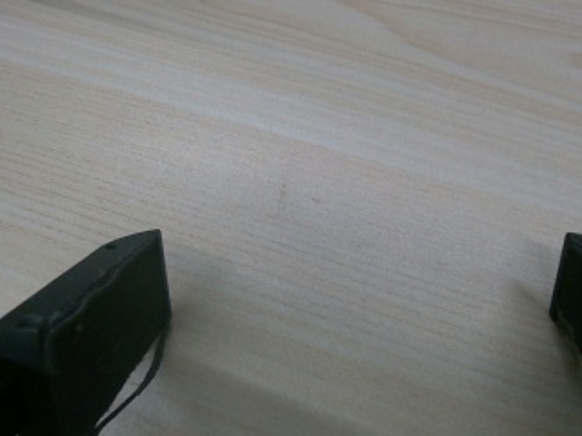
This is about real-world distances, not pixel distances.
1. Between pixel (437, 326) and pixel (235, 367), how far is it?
Around 4.9 centimetres, point to point.
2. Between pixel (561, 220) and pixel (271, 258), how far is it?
Around 8.0 centimetres, point to point.
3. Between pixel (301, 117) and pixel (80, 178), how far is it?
Around 6.9 centimetres, point to point.
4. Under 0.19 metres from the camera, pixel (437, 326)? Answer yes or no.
Yes.
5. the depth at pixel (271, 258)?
I'd estimate 10.5 centimetres.
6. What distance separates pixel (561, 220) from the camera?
I'd estimate 10.3 centimetres.
